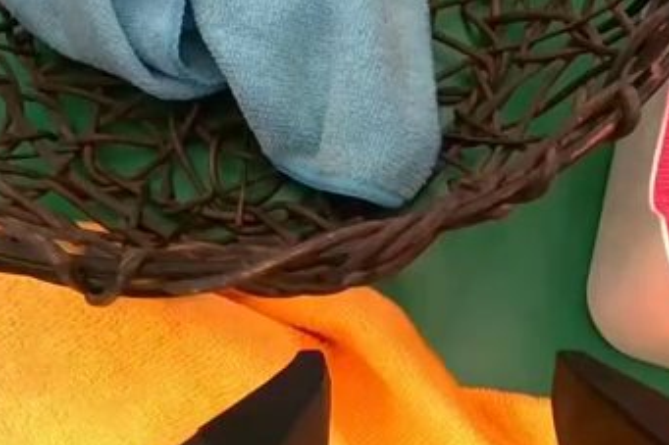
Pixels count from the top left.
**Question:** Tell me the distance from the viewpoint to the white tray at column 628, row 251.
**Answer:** Around 0.201 m.

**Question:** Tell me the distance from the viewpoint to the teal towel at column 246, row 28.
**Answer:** Around 0.209 m.

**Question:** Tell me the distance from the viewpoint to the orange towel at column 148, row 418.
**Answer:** Around 0.191 m.

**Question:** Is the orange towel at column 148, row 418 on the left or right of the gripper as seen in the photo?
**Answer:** Left.

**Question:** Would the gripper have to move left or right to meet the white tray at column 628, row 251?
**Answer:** Right.

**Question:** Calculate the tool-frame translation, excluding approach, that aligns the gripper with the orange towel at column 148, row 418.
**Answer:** 0.081 m left and 0.050 m down.

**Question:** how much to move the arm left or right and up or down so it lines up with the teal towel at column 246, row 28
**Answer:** 0.055 m left and 0.061 m up.

